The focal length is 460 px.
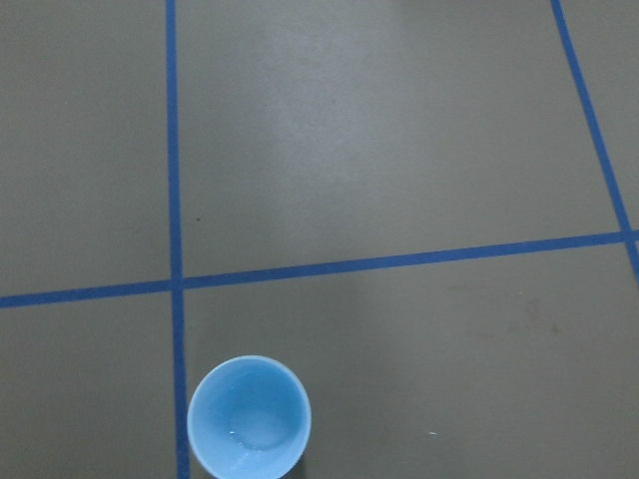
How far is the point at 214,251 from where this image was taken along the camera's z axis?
0.395 m

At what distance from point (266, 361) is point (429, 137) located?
0.839 feet

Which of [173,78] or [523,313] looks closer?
[523,313]

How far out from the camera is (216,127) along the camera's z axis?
432 millimetres

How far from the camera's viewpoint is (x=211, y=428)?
0.334 meters

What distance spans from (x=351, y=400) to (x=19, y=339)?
27.1cm

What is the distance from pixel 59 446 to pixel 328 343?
21.8 centimetres

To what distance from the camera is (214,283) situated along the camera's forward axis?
0.387 metres

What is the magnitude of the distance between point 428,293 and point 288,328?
122 mm

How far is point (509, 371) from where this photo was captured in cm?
37.1

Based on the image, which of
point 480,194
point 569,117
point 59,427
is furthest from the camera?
point 569,117

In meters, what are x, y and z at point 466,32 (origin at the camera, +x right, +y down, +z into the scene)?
(0.151, -0.211, 0.473)

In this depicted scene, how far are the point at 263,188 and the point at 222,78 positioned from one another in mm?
124

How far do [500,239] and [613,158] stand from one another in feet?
0.470

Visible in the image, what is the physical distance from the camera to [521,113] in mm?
445

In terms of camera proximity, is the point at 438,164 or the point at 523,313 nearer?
the point at 523,313

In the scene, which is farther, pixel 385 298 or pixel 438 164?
pixel 438 164

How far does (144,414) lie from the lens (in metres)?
0.354

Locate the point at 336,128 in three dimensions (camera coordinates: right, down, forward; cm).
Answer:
(1.6, -10.4, 43.4)

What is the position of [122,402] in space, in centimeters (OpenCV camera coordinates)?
(-15.3, 12.8, 35.6)

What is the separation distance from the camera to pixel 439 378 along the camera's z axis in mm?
368

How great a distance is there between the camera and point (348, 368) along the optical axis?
0.368 m

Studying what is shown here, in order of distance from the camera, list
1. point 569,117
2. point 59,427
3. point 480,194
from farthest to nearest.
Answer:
point 569,117 > point 480,194 > point 59,427
